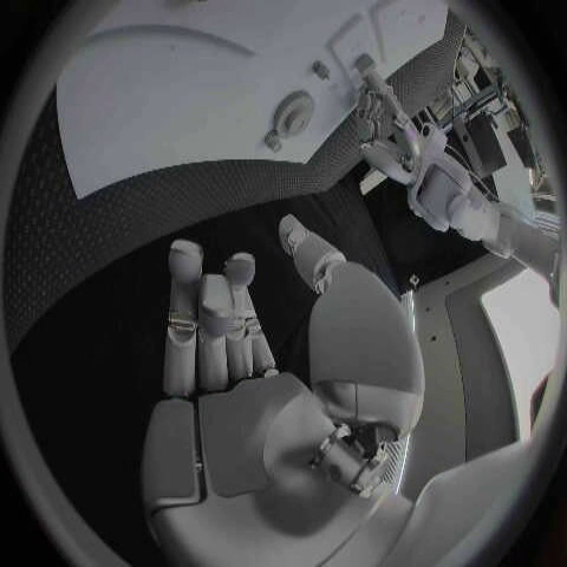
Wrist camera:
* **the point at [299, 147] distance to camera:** 25 centimetres
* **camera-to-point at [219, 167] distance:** 18 centimetres
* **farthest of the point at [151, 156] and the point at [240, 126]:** the point at [240, 126]
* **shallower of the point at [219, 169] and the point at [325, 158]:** the point at [219, 169]
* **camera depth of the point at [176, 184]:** 16 centimetres
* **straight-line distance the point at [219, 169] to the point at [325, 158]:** 31 centimetres
